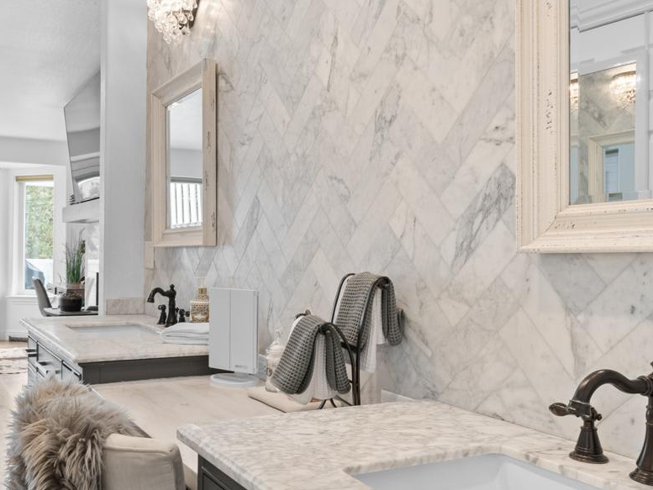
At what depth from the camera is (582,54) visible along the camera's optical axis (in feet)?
4.15

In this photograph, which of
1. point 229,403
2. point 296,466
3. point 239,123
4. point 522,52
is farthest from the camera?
point 239,123

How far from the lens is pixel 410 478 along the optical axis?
3.85ft

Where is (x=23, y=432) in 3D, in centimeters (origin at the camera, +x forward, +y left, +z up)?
(135, 62, -38)

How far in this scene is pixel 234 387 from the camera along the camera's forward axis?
215 centimetres

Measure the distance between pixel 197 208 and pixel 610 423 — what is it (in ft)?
6.41

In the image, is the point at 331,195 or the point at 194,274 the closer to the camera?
the point at 331,195

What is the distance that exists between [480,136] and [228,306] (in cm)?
106

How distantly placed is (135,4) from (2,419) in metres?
2.99

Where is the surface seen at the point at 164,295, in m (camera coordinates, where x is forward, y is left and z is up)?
(3.14, 0.76, -0.23)

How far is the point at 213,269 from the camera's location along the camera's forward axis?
280 centimetres

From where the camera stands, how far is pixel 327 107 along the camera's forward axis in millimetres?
2035

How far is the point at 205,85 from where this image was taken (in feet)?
8.99

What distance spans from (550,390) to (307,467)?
0.52 meters

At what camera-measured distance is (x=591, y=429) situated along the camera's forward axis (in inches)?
46.0

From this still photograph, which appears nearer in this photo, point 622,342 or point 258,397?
point 622,342

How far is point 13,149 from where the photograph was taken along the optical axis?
7.82 metres

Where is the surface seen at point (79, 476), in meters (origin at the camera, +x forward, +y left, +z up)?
(1.26, 0.46, -0.43)

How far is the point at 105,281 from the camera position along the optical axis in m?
3.38

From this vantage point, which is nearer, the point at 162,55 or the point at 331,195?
the point at 331,195

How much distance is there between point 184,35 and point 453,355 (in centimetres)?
210

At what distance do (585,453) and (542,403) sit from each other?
0.20 m

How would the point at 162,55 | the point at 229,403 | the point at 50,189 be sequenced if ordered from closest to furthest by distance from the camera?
the point at 229,403 < the point at 162,55 < the point at 50,189
